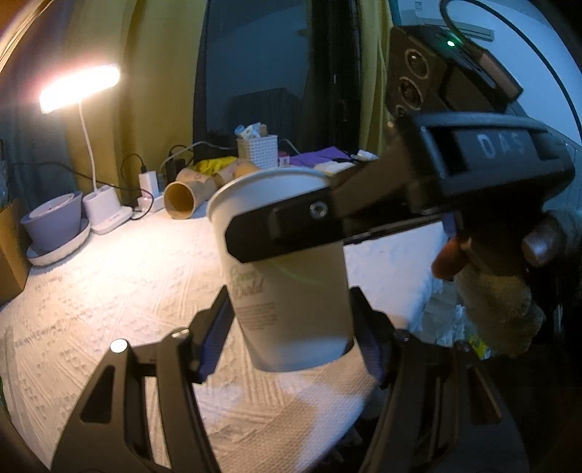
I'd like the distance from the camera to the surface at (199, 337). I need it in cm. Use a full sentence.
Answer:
The distance from the camera to the surface at (199, 337) is 7.4 centimetres.
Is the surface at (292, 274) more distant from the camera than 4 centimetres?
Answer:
yes
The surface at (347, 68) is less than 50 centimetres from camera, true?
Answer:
no
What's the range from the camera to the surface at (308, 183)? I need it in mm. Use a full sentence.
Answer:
Relative to the camera, the surface at (308, 183) sits at a depth of 94 millimetres.
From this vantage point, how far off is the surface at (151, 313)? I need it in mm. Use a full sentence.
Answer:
From the viewpoint of this photo, the surface at (151, 313) is 188 millimetres away.
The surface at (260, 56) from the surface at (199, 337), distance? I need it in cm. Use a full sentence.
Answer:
The actual distance between the surface at (260, 56) and the surface at (199, 337) is close to 95.7 centimetres.
